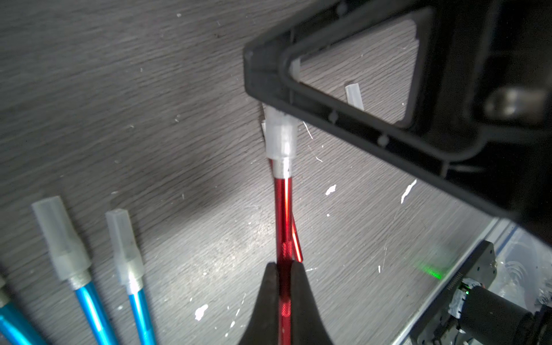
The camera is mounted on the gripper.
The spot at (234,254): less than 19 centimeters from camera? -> Yes.
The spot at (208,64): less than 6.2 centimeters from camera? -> No.
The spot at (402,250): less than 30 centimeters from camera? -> Yes.
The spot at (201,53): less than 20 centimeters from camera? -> Yes.
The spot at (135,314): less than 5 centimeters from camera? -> No.
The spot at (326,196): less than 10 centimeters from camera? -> No.
